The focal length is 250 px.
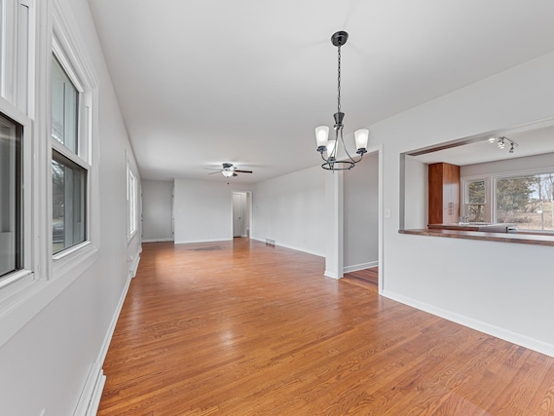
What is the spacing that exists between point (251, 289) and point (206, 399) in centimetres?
218

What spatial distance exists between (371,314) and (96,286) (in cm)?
268

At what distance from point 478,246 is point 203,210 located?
330 inches

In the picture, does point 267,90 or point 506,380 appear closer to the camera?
point 506,380

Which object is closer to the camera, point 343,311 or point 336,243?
point 343,311

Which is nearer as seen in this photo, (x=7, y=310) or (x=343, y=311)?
(x=7, y=310)

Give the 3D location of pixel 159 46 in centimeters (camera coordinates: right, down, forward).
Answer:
(-92, -126, 200)

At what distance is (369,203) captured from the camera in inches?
202

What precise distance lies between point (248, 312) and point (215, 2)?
2844 millimetres

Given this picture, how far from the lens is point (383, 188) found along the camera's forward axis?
11.3 ft

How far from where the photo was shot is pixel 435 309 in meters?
2.88

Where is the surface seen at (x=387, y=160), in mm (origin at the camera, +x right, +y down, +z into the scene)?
(1508, -646, 3406)

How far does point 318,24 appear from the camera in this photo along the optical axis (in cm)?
177

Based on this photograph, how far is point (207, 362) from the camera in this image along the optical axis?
1.99 meters

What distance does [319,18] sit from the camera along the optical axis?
5.60 feet

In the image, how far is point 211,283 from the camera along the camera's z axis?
4142 mm

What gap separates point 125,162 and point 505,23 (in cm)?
424

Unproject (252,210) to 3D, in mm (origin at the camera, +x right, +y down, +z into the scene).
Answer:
(-976, 119, 10356)

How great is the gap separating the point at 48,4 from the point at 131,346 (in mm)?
2368

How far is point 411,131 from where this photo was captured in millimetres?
3129

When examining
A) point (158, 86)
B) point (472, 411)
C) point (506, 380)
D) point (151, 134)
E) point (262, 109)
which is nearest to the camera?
point (472, 411)

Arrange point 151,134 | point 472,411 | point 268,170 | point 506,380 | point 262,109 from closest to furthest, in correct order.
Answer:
point 472,411 < point 506,380 < point 262,109 < point 151,134 < point 268,170

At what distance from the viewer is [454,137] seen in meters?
2.73
